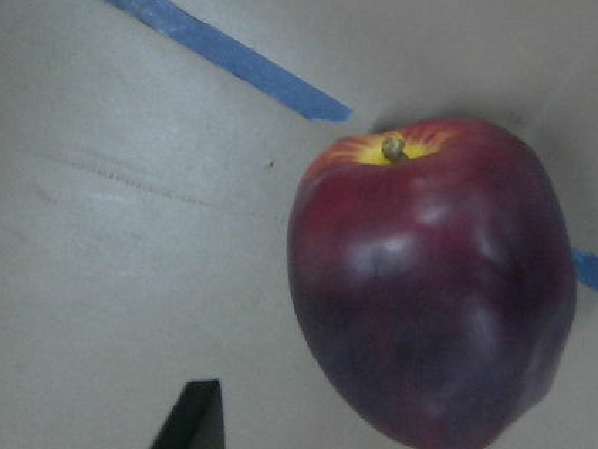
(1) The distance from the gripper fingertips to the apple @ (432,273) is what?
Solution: 31mm.
